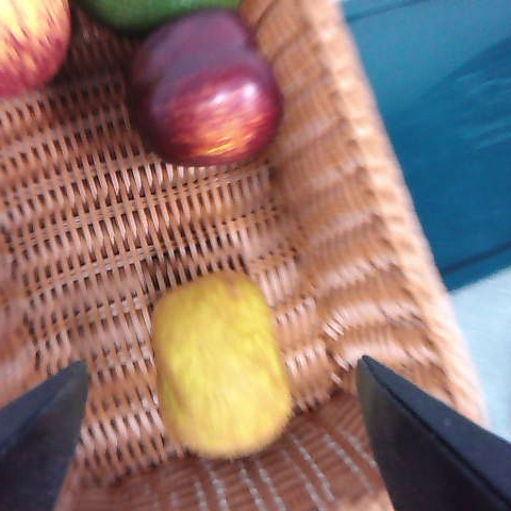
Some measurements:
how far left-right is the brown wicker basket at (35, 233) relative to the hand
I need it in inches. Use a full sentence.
The left/right gap between the gripper fingers and the brown wicker basket at (35, 233) measures 3.5 in to the left.
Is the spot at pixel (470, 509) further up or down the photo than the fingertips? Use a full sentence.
The spot at pixel (470, 509) is further down in the photo.
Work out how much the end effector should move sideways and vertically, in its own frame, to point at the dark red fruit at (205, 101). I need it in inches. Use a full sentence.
It's 0.3 in to the left and 2.4 in up in the gripper's frame.
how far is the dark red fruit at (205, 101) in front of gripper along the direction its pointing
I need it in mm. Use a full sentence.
The approach-axis offset between the TCP and the dark red fruit at (205, 101) is 89 mm.
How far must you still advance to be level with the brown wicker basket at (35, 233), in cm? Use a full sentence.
To be level with the brown wicker basket at (35, 233), the gripper must still advance 10.8 cm.
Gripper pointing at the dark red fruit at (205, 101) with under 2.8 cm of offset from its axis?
No.
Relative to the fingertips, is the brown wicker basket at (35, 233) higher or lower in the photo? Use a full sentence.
The brown wicker basket at (35, 233) is higher in the photo.
